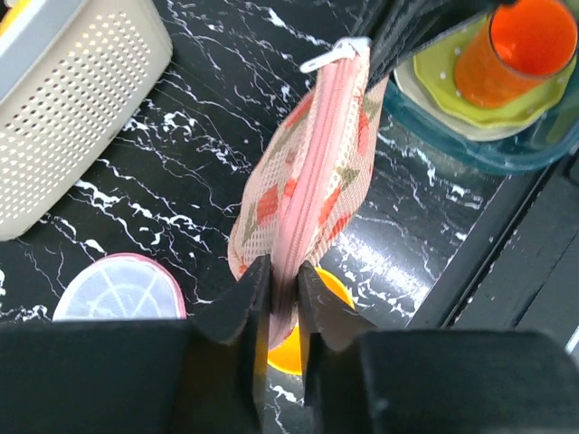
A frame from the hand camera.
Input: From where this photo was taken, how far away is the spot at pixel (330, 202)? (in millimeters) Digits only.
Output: 126
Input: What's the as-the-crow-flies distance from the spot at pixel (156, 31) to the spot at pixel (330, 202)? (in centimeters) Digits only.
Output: 37.5
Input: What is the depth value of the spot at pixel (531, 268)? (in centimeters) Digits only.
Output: 41.8
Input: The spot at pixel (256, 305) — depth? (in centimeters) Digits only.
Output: 9.3
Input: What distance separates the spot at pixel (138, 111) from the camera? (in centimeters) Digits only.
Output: 44.8
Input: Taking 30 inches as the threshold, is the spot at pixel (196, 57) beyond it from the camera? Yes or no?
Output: no
